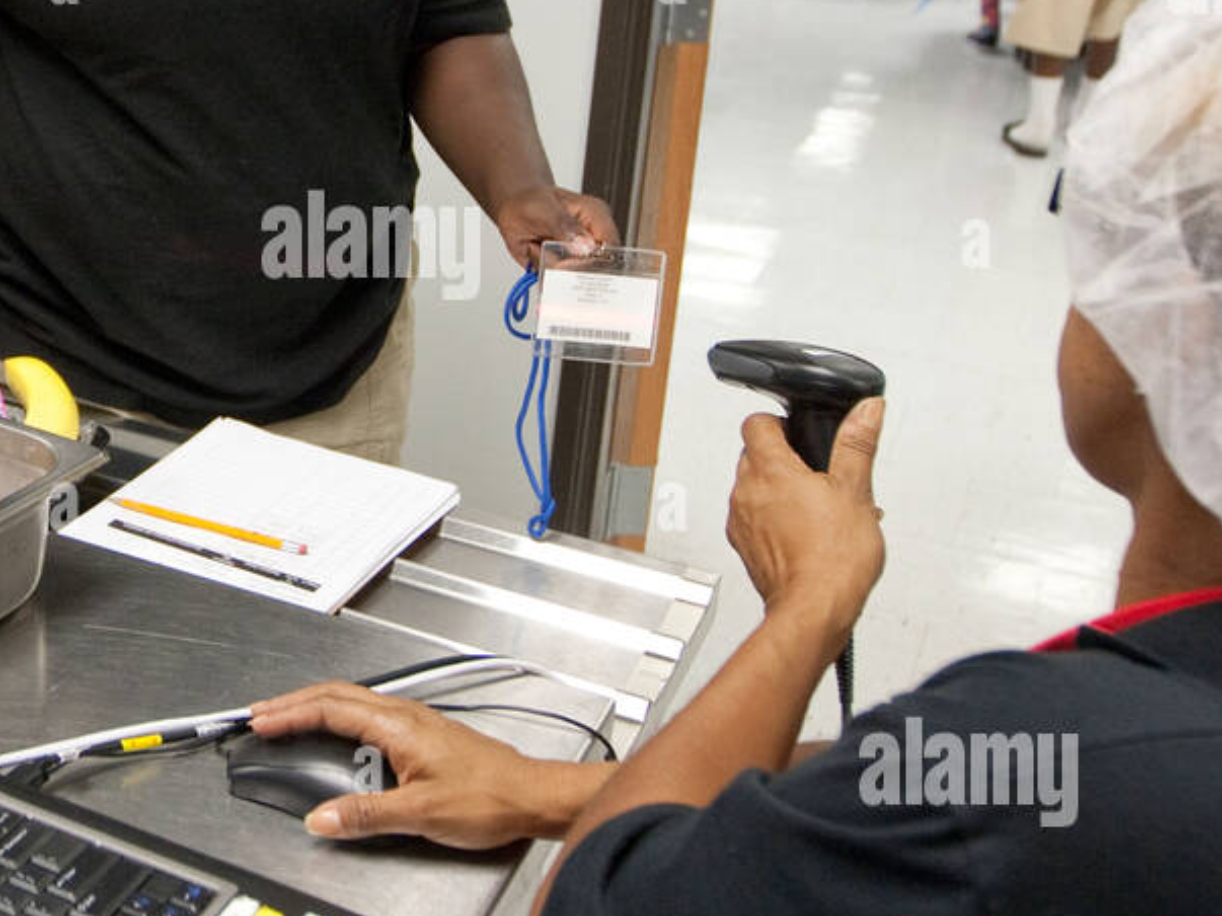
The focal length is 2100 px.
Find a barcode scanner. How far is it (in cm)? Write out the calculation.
Pixel: (807, 420)
Opposite edges: (789, 343), (854, 714)
Span in the image = √((854 − 789)² + (714 − 343)²) = 377 px
True span ≈ 17.7 cm
Distance from the camera = focal length × true span ÷ span in the image = 2100 × 17.7 ÷ 377 = 98.6 cm
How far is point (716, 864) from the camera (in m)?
0.76
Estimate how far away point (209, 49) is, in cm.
130.9
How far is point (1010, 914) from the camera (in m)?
0.69
